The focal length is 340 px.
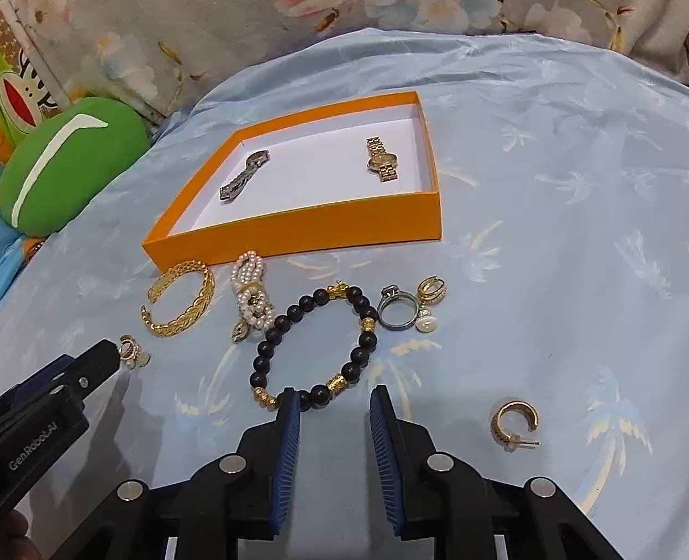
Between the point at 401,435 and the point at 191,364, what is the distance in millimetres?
129

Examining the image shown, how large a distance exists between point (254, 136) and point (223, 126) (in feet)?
0.556

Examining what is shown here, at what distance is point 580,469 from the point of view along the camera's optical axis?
0.088m

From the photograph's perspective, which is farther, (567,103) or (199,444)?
(567,103)

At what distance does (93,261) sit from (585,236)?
447 millimetres

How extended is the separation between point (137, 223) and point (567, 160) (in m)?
0.427

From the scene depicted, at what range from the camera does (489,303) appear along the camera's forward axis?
0.150 metres

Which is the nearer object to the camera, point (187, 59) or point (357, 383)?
point (357, 383)

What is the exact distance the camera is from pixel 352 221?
0.612 feet

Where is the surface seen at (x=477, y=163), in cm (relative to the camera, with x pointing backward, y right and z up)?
(-23.9, 10.1, 9.1)

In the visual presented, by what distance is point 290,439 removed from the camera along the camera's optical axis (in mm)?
91

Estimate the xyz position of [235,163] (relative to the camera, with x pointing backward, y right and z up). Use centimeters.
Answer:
(-35.0, -11.9, 13.0)

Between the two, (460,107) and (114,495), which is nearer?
(114,495)

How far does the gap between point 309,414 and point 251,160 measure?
27.9cm

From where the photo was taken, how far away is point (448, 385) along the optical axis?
12.8 centimetres

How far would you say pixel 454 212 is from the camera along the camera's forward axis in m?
0.204

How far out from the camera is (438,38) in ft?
1.280

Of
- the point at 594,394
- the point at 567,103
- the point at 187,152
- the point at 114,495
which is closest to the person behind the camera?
the point at 114,495

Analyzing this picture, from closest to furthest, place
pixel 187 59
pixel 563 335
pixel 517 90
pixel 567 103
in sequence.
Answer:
pixel 563 335 < pixel 567 103 < pixel 517 90 < pixel 187 59

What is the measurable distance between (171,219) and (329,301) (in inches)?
6.60

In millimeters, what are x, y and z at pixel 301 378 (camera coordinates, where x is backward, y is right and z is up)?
(-147, -19, -44)

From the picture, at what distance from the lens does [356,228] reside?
7.50 inches

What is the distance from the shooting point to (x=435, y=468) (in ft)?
0.230
